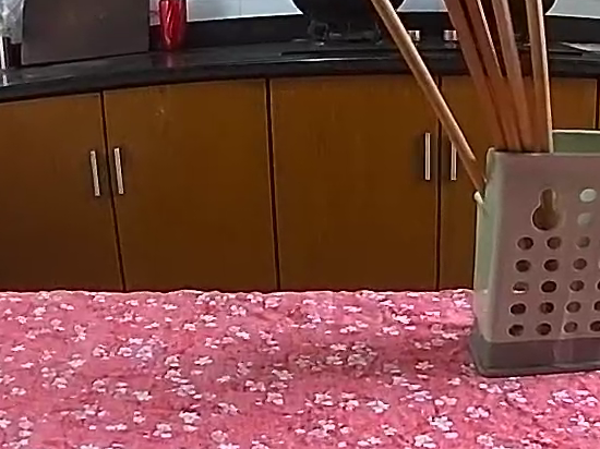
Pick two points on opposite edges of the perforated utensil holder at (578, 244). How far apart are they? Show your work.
Real size: about 15.2 cm
Edge pixels: (576, 368), (592, 131)
Apparent size = sqrt((592 - 576)^2 + (368 - 131)^2) = 238 px
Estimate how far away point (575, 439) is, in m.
0.34
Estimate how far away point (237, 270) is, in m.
1.55
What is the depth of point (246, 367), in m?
0.42
